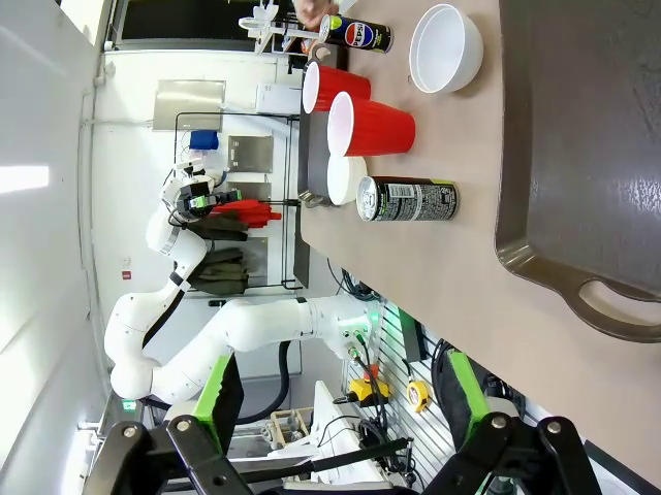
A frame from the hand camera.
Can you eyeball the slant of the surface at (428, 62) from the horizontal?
77°
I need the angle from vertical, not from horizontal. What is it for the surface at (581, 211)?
89°
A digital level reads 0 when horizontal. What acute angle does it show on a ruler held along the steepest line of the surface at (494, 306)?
0°
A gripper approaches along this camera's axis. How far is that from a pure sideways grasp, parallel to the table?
20°
